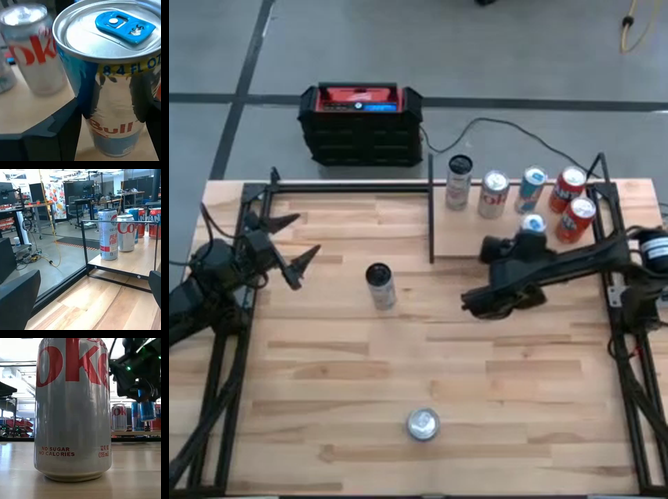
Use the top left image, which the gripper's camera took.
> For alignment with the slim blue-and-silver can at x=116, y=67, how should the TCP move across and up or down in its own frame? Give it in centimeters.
left by 0.5 cm; up by 4.0 cm
